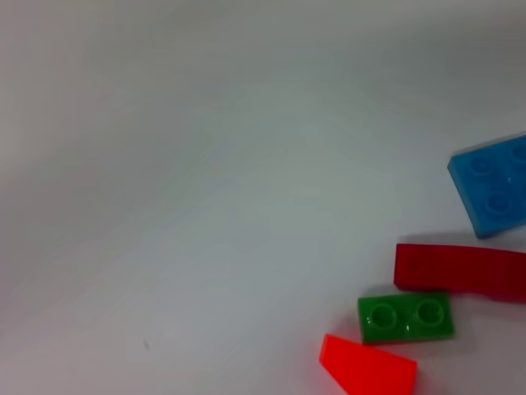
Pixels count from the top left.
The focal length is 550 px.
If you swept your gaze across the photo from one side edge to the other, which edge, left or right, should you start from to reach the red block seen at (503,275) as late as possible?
left
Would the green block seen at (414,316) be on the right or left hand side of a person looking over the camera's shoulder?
right
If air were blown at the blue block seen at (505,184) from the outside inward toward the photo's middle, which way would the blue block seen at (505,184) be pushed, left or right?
left
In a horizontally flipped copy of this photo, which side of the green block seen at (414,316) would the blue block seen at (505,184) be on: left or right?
left
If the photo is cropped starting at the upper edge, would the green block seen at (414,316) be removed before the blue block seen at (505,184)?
no
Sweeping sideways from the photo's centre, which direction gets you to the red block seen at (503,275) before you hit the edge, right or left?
right
